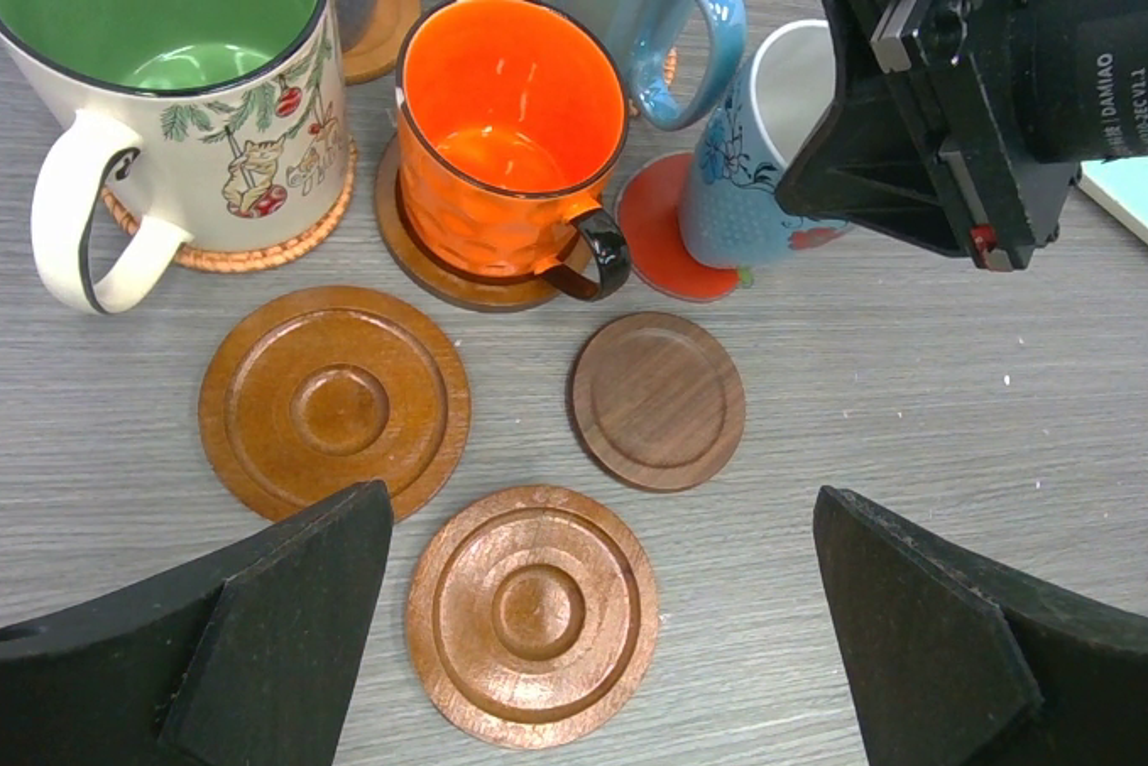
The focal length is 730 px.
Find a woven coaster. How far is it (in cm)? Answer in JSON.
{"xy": [203, 261], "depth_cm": 31.1}
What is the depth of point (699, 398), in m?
0.360
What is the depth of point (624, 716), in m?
0.321
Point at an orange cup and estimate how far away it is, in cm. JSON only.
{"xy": [511, 127], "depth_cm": 34.6}
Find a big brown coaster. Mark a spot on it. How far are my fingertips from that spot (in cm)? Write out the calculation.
Where the fingertips would meet: at (598, 498), depth ≈ 14.9 cm
Big brown coaster: at (531, 612), depth ≈ 31.5 cm
Ahead = object depth − fingertip depth = 31.5 − 14.9 = 16.6 cm
Right of the fingertips ≈ -3.2 cm
Down from the fingertips ≈ 7.0 cm
Straight-line distance = √(ahead² + right² + down²) = √(16.6² + (-3.2)² + 7.0²) = 18.3 cm
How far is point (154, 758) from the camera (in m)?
0.073
